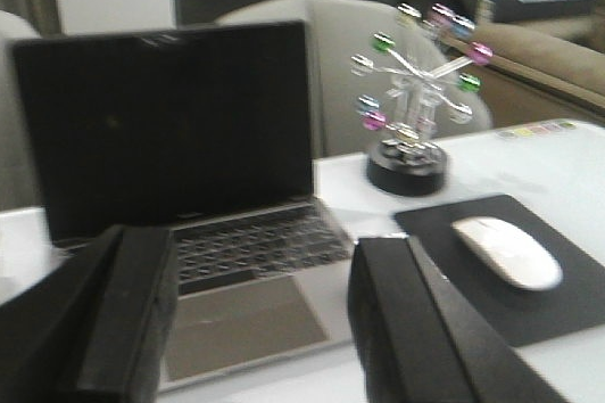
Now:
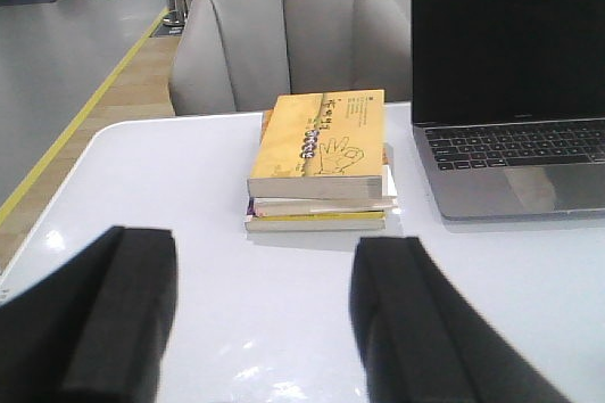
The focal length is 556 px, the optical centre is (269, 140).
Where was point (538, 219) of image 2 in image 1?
[184, 388]
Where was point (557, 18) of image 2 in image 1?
[212, 98]
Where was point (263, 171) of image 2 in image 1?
out of view
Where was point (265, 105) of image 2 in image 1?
out of view
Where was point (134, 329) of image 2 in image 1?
on the gripper
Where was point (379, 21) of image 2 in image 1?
hidden
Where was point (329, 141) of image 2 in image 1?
out of view
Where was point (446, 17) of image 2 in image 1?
[70, 101]
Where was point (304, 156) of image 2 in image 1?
out of view
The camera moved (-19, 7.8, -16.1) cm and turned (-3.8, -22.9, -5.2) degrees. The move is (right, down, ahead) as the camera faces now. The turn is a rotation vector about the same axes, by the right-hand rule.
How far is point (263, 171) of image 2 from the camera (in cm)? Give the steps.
Same point in image 1: out of view, so can't triangulate
Depth by eye: about 61.5 cm
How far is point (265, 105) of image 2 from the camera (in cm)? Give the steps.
Same point in image 1: out of view, so can't triangulate
Depth by eye: about 114.1 cm
